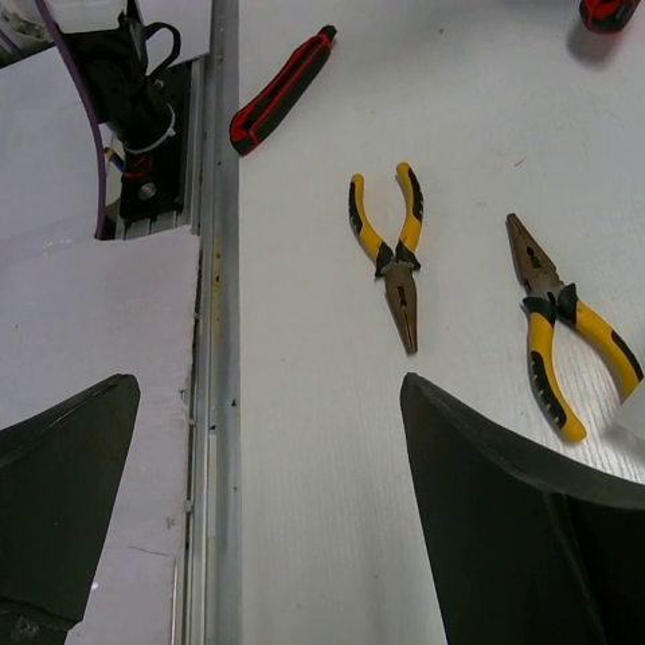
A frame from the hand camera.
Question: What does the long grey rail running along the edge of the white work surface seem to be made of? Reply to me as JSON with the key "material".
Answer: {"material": "metal"}

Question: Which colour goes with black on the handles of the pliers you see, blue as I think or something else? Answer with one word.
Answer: Yellow

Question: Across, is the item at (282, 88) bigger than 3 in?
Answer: no

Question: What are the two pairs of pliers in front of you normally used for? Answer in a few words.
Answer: Gripping and bending small things

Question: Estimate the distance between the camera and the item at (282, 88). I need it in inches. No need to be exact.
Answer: 20 in

